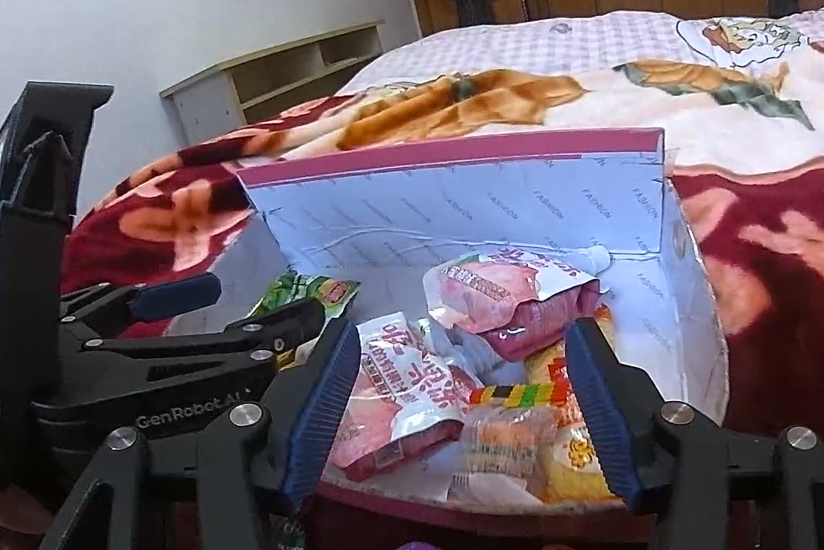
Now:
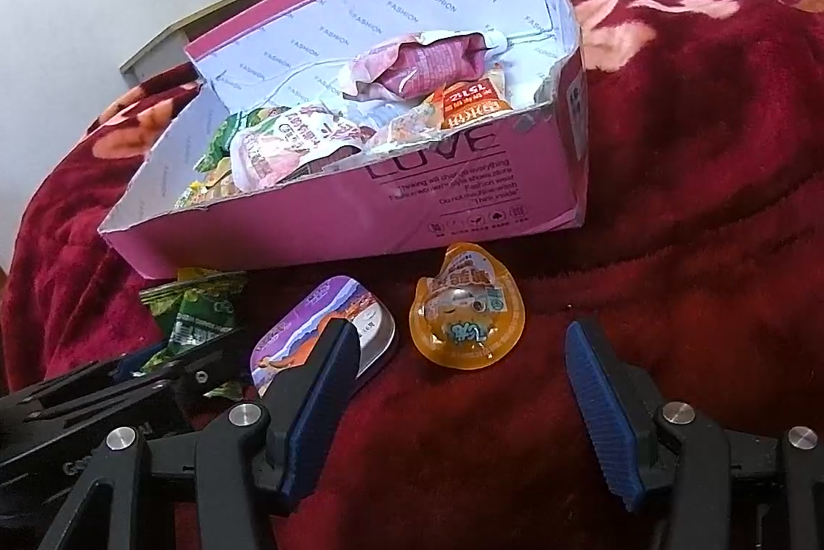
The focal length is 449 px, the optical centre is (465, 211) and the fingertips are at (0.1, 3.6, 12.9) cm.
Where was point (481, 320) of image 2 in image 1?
out of view
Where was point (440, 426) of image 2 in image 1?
out of view
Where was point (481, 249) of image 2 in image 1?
out of view
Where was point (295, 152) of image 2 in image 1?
[381, 402]
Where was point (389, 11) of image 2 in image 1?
[487, 203]
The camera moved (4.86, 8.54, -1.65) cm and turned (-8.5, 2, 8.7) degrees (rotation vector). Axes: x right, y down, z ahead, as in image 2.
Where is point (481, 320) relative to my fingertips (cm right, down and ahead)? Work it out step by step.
Same point in image 1: out of view, so can't triangulate
Depth ≈ 13.7 cm
Right of the camera = (x − centre x) × depth / focal length = (481 − 465) × 13.7 / 449 = 0.5 cm
Down from the camera = (y − centre y) × depth / focal length = (320 − 211) × 13.7 / 449 = 3.3 cm
From the fingertips = (right, down, depth) − fingertips = (0.5, 3.3, 13.7) − (0.1, 3.6, 12.9) = (0.4, -0.3, 0.8) cm
Between the fingers? maybe
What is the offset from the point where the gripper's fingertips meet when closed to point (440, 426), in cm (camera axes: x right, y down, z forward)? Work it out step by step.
Same point in image 1: out of view, so can't triangulate
Depth ≈ 12.0 cm
Right of the camera ≈ -0.7 cm
Down from the camera ≈ 6.2 cm
From the fingertips = (right, down, depth) − fingertips = (-0.7, 6.2, 12.0) − (0.1, 3.6, 12.9) = (-0.8, 2.6, -0.9) cm
Between the fingers? no
